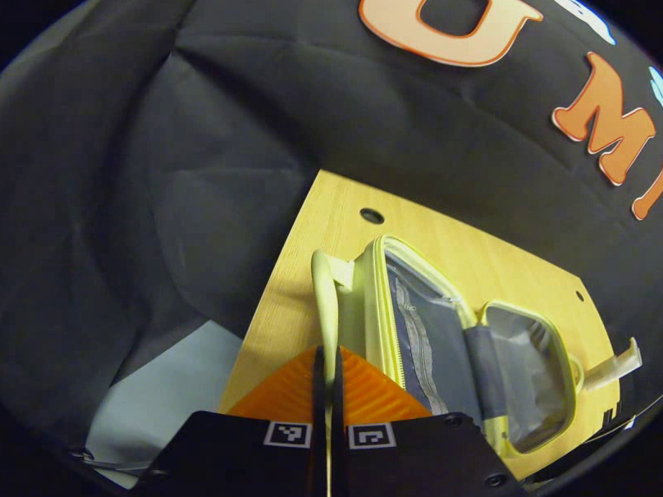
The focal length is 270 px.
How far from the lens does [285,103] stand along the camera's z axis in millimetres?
497

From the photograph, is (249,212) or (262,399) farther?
(249,212)

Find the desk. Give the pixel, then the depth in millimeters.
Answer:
(287, 292), 346 millimeters

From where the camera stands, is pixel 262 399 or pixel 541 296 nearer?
pixel 262 399

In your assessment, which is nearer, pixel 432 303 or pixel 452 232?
pixel 432 303

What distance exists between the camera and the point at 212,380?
924 millimetres

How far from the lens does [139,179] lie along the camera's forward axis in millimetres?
489

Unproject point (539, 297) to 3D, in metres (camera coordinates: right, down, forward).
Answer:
(0.581, 0.157, 0.553)

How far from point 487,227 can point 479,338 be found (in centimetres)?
51.7

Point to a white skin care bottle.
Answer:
[614,366]

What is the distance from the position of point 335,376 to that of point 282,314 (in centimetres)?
21.5

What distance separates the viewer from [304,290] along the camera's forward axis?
1.175 feet

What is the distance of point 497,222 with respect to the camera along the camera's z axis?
26.67 inches

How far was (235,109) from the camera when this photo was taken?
503mm

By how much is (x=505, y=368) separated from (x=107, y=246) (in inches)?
36.58

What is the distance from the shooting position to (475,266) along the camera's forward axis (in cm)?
57.2

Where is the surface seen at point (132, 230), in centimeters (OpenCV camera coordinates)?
(-53.3, -5.2, 55.6)

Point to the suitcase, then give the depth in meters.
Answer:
(462, 337), 0.334 meters

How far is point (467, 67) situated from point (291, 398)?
0.61 meters

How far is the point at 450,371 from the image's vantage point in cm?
27.6
